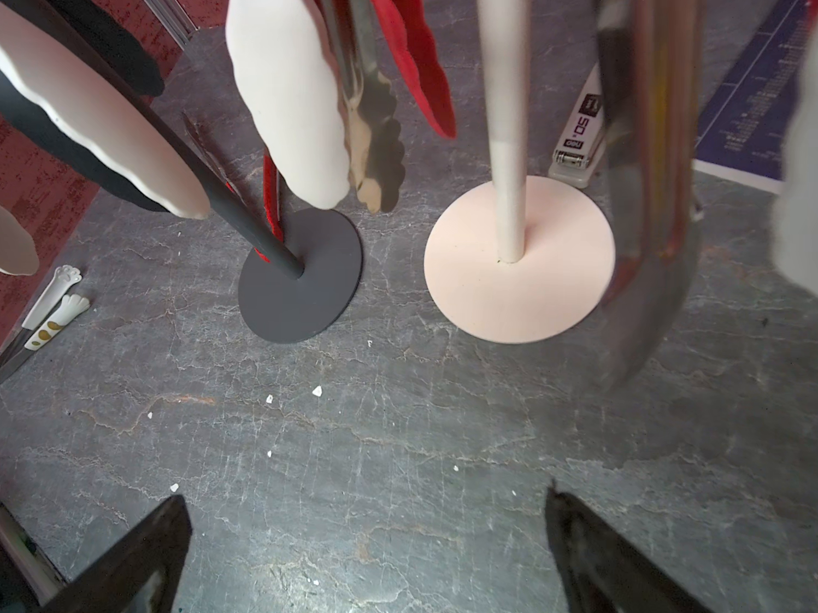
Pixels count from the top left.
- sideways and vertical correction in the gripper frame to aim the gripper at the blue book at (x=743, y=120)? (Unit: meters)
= 0.269 right, 0.084 up
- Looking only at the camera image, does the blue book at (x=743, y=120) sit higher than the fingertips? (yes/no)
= Yes.
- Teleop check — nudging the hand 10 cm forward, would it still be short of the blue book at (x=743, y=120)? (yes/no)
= Yes.
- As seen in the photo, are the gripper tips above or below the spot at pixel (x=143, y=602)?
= Above.
